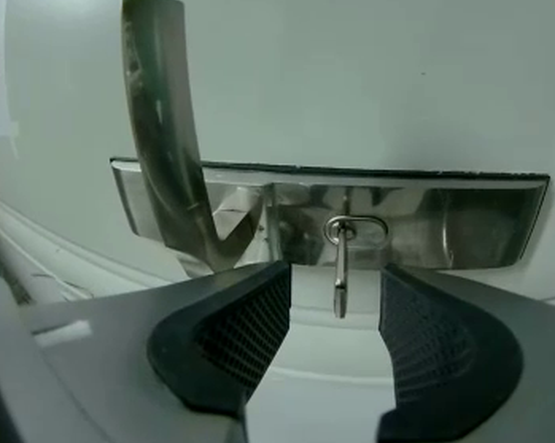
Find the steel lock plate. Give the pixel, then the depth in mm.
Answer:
(463, 223), 116 mm

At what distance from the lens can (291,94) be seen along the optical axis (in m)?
0.108

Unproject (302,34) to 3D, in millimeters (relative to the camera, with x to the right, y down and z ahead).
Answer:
(8, -86, 90)

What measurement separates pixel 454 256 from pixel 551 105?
0.110m

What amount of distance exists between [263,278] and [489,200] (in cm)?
12.6

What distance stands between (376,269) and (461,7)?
0.160 meters

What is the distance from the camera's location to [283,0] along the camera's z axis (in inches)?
3.27

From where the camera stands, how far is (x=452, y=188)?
106mm

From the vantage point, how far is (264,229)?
6.04 inches

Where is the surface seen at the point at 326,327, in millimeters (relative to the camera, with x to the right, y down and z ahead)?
(39, 92, 205)

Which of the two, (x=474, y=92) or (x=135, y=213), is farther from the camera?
(x=135, y=213)

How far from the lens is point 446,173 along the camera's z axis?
0.107 metres

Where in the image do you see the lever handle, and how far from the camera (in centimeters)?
[156, 111], 8.5 centimeters

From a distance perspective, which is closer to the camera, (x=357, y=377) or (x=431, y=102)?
(x=431, y=102)

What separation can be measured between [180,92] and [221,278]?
7.4cm

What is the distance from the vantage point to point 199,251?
0.123m

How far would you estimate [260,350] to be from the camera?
9.1cm

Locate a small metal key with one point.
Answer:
(341, 297)

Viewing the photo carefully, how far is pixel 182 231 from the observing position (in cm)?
11.4

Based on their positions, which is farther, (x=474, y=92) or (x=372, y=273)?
(x=372, y=273)
